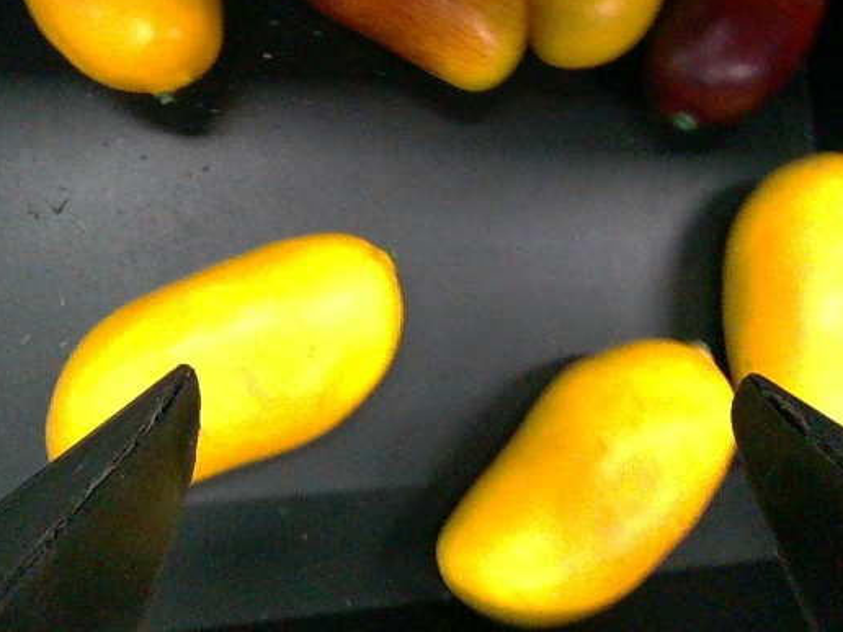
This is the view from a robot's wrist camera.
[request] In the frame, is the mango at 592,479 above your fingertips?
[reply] No.
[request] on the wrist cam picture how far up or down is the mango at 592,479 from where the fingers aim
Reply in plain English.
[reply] In the gripper frame, the vertical correction needed to align with the mango at 592,479 is 9.5 cm down.
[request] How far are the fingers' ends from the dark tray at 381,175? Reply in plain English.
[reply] Measured at the fingertips, my distance to the dark tray at 381,175 is 16.4 cm.
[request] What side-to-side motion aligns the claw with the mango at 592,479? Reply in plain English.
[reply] The left/right gap between the gripper fingers and the mango at 592,479 measures 4.8 cm to the right.
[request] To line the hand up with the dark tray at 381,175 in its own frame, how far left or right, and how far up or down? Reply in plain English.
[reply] To center the dark tray at 381,175 on the tool axis, the gripper moves 2.0 cm to the left and 3.3 cm down.
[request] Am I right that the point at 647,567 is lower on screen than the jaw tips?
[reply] Yes.
